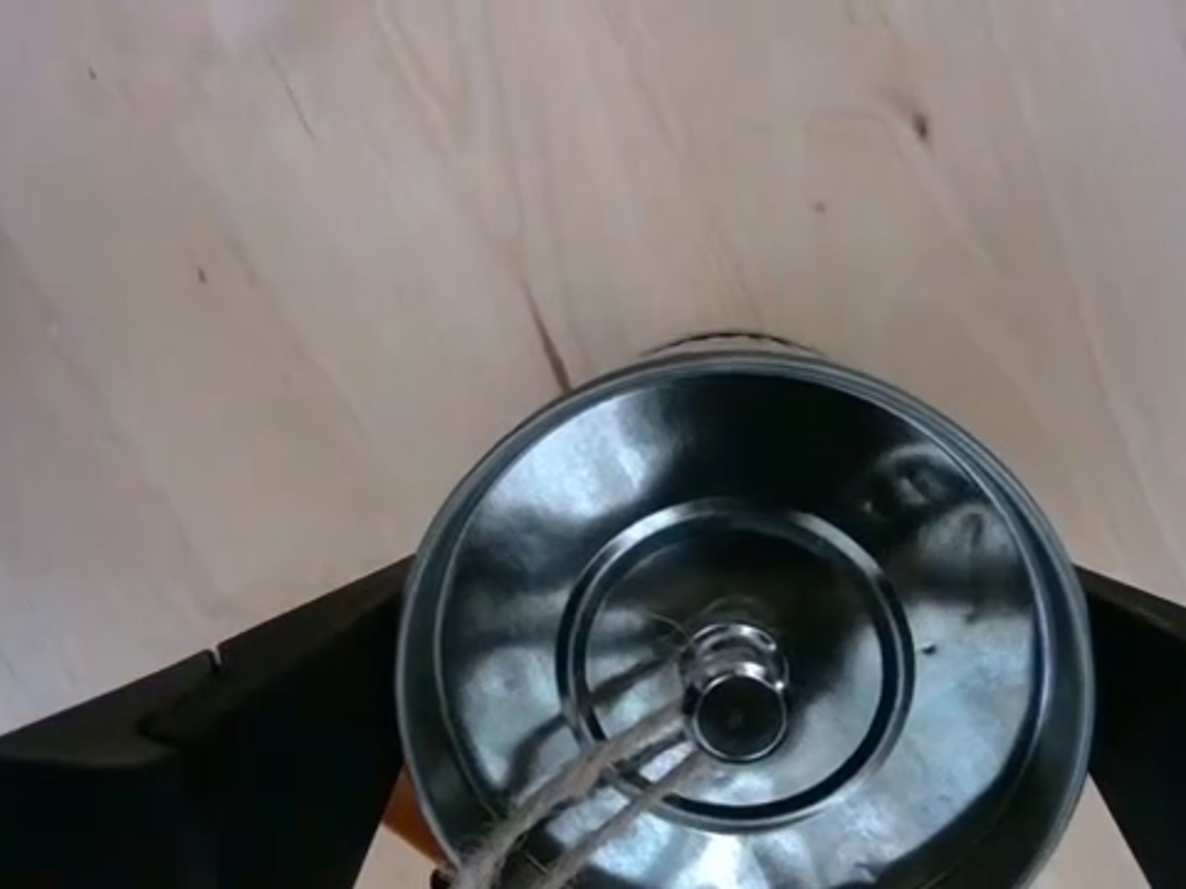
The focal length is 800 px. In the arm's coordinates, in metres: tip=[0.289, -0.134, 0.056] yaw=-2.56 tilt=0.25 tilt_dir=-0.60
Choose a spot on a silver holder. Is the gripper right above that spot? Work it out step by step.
Silver holder: at (742, 618)
Spot straight below the gripper: (733, 592)
Error right in the image: about 0.001 m
Error up in the image: about 0.004 m
Image right, in the arm's axes = (cos(yaw), sin(yaw)) = (cos(-2.56), sin(-2.56)) = (-0.836, -0.549)
Image up, in the arm's axes = (-sin(yaw), cos(yaw)) = (0.549, -0.836)
Move = error right * image right + error up * image up = 0.001 * (-0.836, -0.549) + 0.004 * (0.549, -0.836) = (0.001, -0.004) m
New position = tip + move = (0.289, -0.134) + (0.001, -0.004) = (0.290, -0.138) m
Length of the move = sqrt(0.001^2 + (-0.004)^2) = 0.004 m
Lined up (within 0.02 m)? 0.004 < 0.02, so yes
